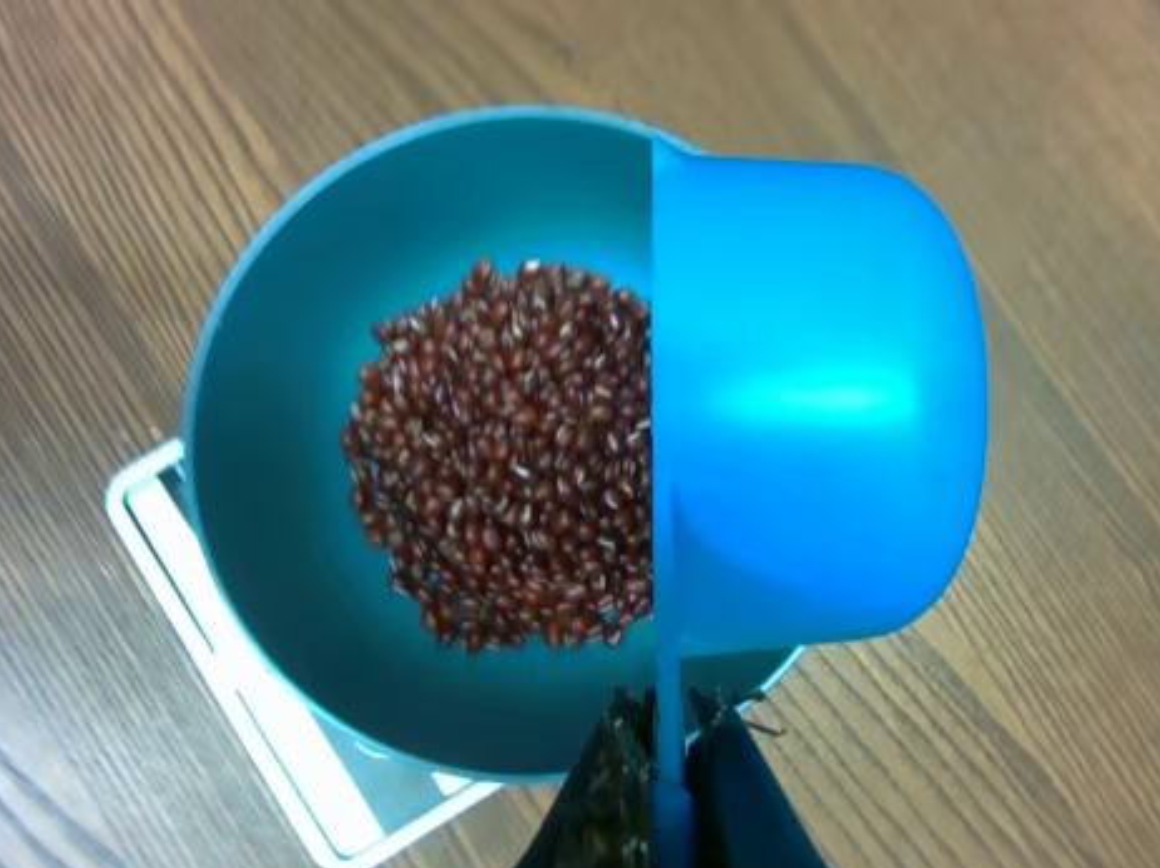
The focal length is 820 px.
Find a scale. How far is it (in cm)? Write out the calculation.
Location: (362, 801)
Edges: (107, 497), (419, 837)
Size in pixels = √((419 - 107)² + (837 - 497)²) = 461 px
Real size ≈ 15.2 cm
Depth = focal length × real size / size in pixels = 820 × 15.2 / 461 = 27.0 cm
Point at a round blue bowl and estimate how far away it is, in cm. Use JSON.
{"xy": [508, 184], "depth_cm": 23.3}
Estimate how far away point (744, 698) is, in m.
0.202
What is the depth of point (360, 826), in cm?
26.3
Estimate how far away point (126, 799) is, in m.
0.268
